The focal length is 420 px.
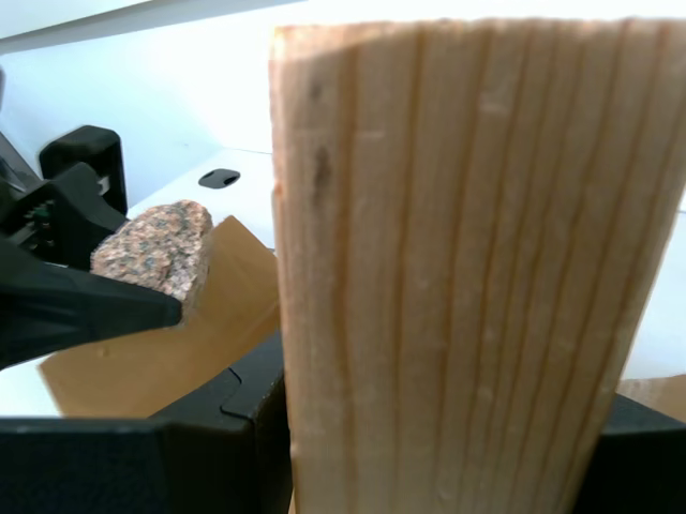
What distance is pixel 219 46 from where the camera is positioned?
27.75 inches

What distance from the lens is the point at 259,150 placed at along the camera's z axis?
32.00 inches

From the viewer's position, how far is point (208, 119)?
861 millimetres

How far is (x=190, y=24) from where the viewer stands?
700 millimetres

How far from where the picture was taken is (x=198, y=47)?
2.401 feet

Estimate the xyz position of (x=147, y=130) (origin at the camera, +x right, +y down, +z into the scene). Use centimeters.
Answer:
(-48.7, -31.7, 98.5)

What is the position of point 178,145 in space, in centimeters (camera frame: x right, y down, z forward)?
(-40.1, -27.3, 96.0)

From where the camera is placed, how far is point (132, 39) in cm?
81.0

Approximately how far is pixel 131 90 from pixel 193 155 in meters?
0.191

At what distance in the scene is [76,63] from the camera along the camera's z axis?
3.145ft

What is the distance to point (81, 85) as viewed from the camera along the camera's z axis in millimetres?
1000

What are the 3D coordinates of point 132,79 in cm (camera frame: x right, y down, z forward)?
(-47.6, -39.9, 89.5)

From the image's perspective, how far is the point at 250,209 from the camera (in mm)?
630
